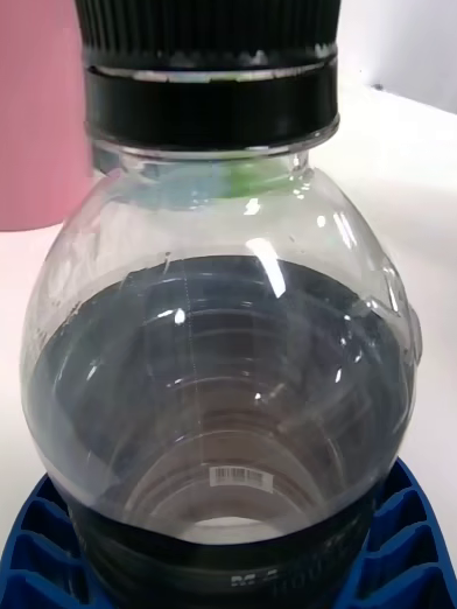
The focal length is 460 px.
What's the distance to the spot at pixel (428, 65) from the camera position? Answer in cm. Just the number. 112
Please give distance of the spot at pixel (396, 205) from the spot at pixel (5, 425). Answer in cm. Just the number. 48
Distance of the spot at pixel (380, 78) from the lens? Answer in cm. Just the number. 100
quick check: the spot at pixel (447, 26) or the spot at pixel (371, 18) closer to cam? spot at pixel (371, 18)
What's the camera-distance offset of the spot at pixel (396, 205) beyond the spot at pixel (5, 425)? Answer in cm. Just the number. 28
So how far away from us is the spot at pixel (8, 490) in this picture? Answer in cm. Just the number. 24
